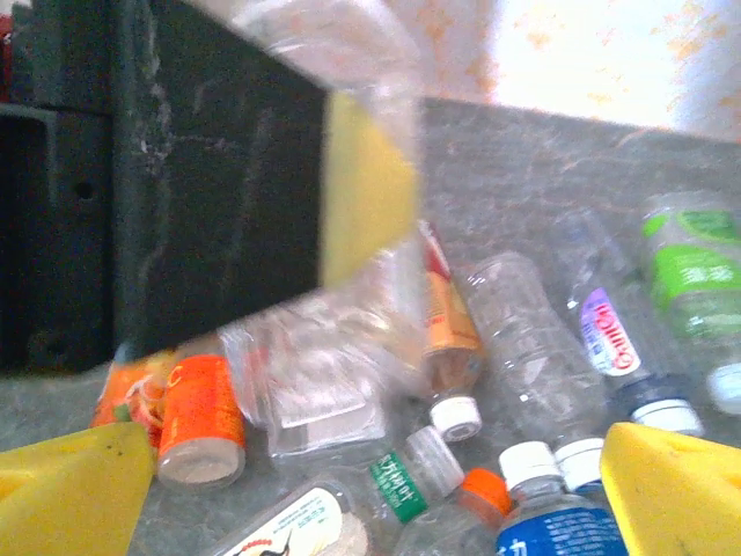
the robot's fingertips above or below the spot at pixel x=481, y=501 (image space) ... above
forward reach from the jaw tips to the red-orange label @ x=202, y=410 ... 0.177 m
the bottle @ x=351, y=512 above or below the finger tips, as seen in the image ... below
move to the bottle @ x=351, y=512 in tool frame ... left 0.014 m, down 0.162 m, forward 0.103 m
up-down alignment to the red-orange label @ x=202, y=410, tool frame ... down 0.155 m
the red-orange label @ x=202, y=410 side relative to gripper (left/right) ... left
